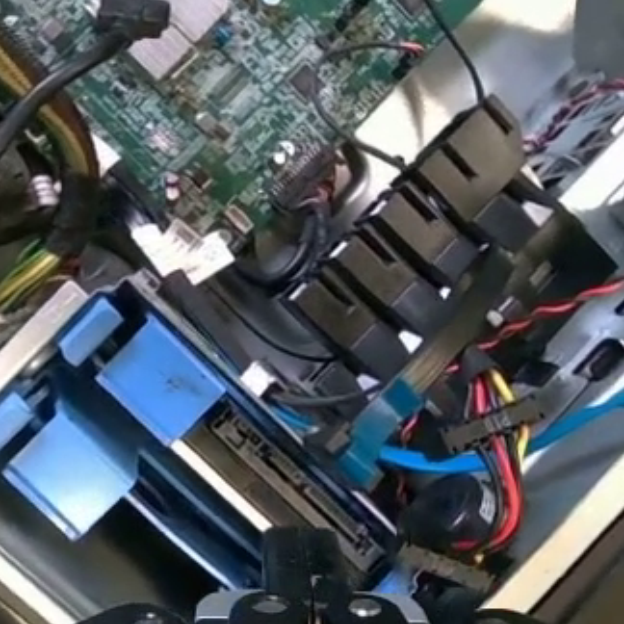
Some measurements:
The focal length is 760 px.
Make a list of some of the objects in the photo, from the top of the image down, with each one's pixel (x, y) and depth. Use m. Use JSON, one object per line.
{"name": "black cable connector", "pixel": [472, 436], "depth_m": 0.160}
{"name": "black cable connector", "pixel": [415, 559], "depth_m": 0.191}

